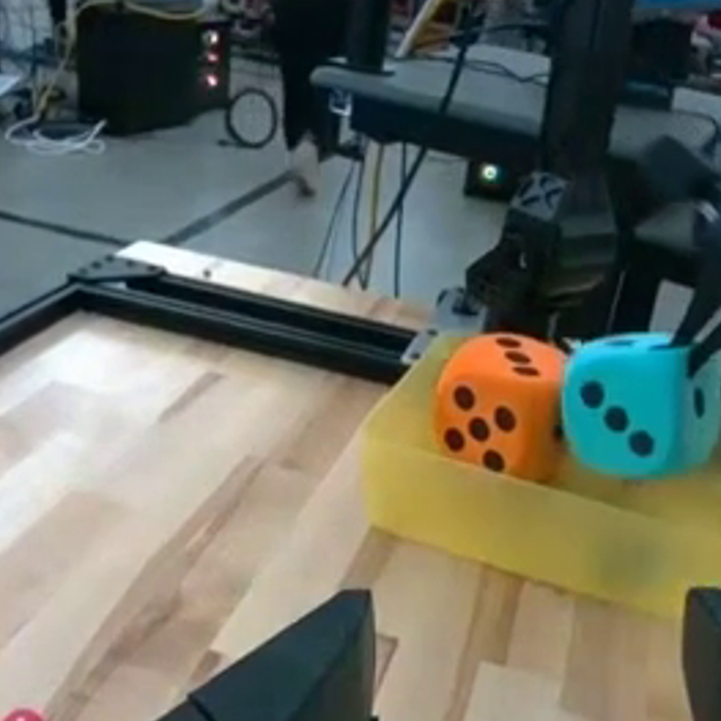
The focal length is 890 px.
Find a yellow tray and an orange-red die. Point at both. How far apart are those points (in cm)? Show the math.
Yellow tray: at (618, 538), depth ≈ 50.1 cm
Orange-red die: at (494, 415), depth ≈ 56.2 cm
Gap across the image ≈ 9.9 cm
Depth gap = 56.2 - 50.1 = 6.1 cm
Total distance = √(gap across the image² + depth gap²) = √(9.9² + 6.1²) = 11.6 cm
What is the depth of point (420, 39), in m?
1.212
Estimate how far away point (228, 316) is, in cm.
74.7
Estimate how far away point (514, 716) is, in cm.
43.7
